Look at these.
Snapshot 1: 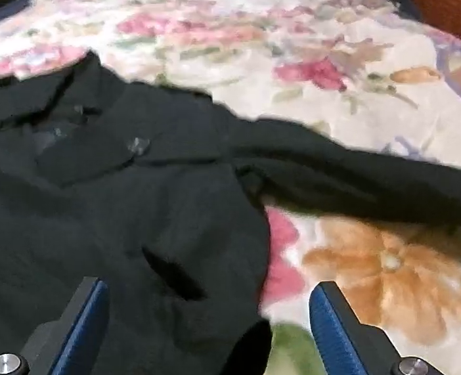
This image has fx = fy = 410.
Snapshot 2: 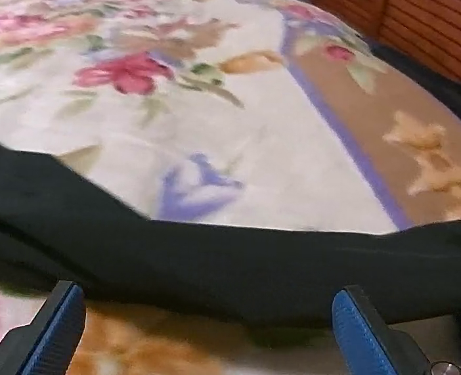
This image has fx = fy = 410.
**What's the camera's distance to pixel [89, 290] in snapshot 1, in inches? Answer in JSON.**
{"answer_in": 4.1}

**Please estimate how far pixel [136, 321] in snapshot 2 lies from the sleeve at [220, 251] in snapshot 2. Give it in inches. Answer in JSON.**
{"answer_in": 2.9}

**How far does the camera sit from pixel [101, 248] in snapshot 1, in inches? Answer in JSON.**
{"answer_in": 10.7}

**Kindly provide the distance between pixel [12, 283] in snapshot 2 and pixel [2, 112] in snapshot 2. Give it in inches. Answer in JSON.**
{"answer_in": 10.8}

